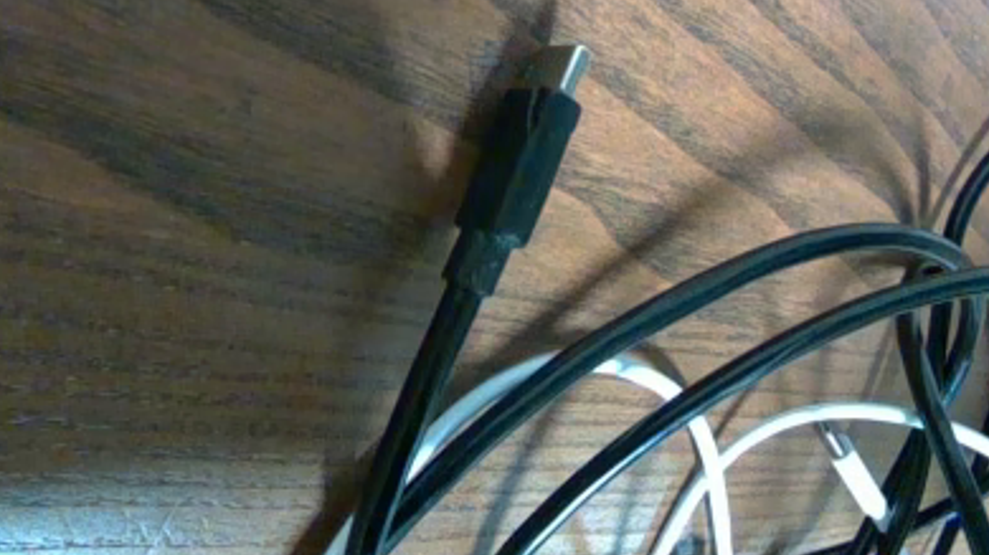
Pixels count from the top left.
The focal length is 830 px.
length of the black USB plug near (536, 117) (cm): 3
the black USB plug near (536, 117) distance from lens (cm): 10
